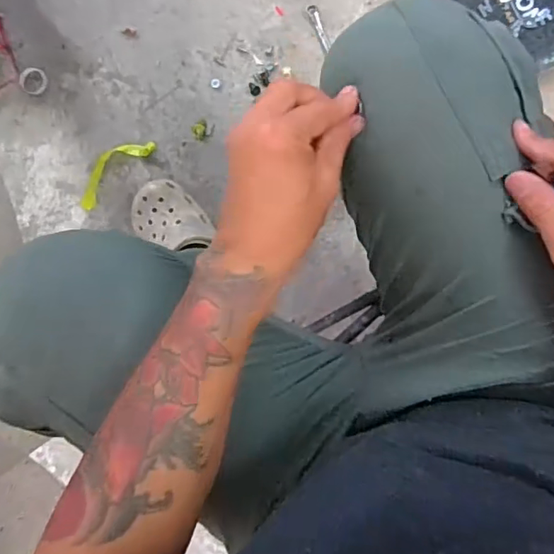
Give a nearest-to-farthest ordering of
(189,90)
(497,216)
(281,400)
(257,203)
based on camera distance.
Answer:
(257,203), (497,216), (281,400), (189,90)

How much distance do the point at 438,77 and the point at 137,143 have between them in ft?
2.06

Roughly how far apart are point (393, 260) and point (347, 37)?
167 millimetres

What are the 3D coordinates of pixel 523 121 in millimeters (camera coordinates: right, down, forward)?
(168, -107, 329)

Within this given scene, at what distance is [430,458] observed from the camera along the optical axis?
331 millimetres

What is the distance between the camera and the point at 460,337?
39.0cm

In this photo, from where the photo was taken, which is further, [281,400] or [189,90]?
[189,90]

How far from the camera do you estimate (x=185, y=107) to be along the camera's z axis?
0.81 metres

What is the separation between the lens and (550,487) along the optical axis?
1.012 feet

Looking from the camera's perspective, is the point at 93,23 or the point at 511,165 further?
the point at 93,23

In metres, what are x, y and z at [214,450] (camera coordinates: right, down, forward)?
(-0.037, 0.101, 0.336)

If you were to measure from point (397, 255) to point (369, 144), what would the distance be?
0.294 ft

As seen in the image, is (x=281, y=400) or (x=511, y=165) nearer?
(x=511, y=165)

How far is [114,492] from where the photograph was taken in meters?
0.31

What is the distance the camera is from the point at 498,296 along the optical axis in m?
0.36

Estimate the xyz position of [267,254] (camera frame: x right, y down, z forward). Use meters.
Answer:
(-0.005, -0.016, 0.306)

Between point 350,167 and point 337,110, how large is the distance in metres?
0.06

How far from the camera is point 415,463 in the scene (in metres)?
0.33

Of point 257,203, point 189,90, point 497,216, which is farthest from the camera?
point 189,90

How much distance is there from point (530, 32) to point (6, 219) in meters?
0.78

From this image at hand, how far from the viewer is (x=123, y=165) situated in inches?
32.80

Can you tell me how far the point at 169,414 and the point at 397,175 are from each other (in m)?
0.20

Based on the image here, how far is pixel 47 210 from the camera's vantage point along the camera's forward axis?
2.805ft
